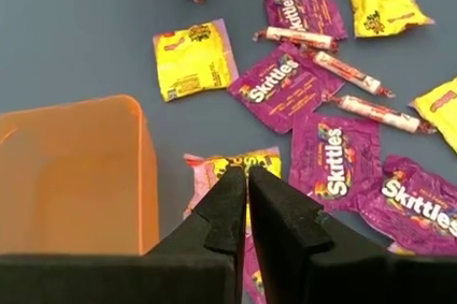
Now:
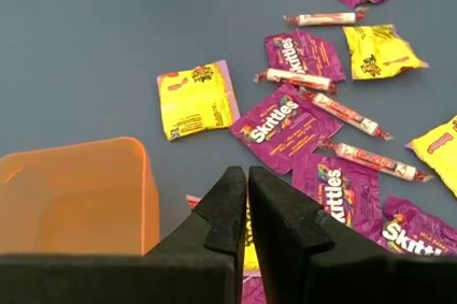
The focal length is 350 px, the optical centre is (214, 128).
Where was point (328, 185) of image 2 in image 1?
[328, 144]
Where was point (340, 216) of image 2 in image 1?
[339, 175]
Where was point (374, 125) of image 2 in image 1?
[377, 83]
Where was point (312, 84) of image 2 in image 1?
[313, 42]
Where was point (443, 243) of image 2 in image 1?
[442, 199]
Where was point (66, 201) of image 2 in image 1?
[62, 163]
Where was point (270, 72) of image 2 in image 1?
[269, 30]
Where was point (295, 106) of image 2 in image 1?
[295, 65]
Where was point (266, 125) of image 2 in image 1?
[265, 84]
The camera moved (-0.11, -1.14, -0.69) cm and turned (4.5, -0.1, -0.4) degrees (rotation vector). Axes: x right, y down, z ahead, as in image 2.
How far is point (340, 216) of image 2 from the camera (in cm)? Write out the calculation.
Same point in image 1: (339, 175)
Lens distortion: small
Corrected for the turn = (339, 175) rotated by (-4.5, 0.1, 0.4) degrees = (341, 204)
Shift in y = 204 − 216 = -12 px
Pixels from centre = 204 − 128 = 76 px
Depth = (focal length × move down − pixels from centre × move ahead) ÷ shift = (350 × (-1.14) − 76 × (-0.69)) ÷ (-12) = (-399 − (-52.44)) ÷ (-12) = -346.56 ÷ (-12) = 28.9 cm
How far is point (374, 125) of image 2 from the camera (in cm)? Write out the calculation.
Same point in image 1: (377, 83)
Lens distortion: small
Corrected for the turn = (377, 83) rotated by (-4.5, 0.1, 0.4) degrees = (377, 112)
Shift in y = 112 − 125 = -13 px
Pixels from centre = 112 − 128 = -16 px
Depth = (focal length × move down − pixels from centre × move ahead) ÷ shift = (350 × (-1.14) − (-16) × (-0.69)) ÷ (-13) = (-399 − 11.04) ÷ (-13) = -410.04 ÷ (-13) = 31.5 cm
